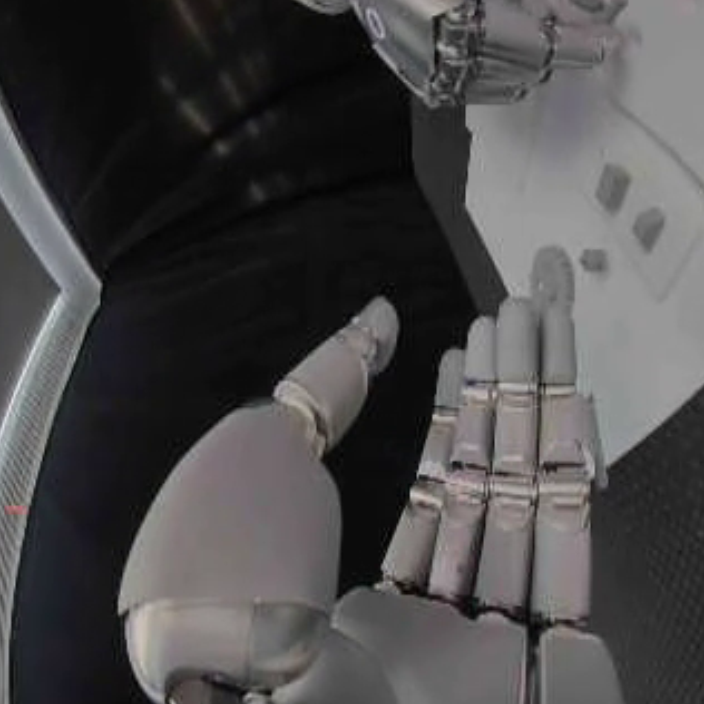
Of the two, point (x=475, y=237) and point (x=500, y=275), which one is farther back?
point (x=475, y=237)
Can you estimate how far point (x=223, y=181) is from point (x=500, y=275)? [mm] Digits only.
1414
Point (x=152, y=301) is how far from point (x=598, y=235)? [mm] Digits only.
1679
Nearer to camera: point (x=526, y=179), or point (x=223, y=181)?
point (x=526, y=179)
